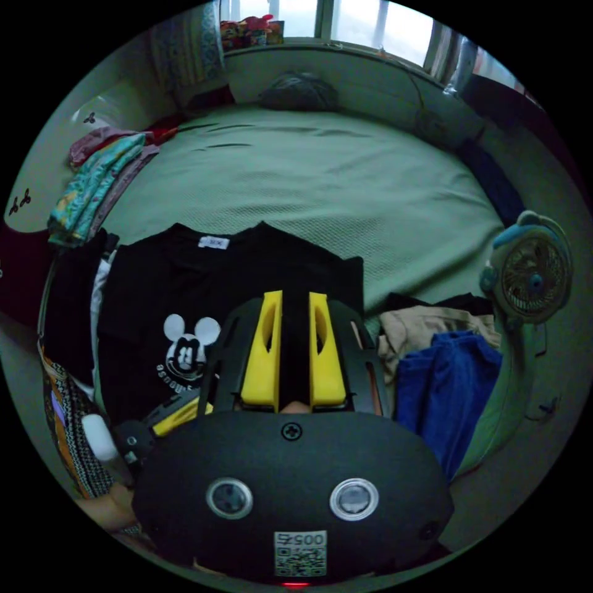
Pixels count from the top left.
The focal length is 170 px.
Depth estimate for pixel (198, 162), please.
0.396 metres.
Pixel (198, 378) and pixel (194, 238): distance?
0.264 metres.
Which is the more faraway one, pixel (332, 202) or pixel (424, 307)?
Pixel (332, 202).
Which is the more faraway one, pixel (406, 375) or pixel (437, 323)?
Pixel (437, 323).
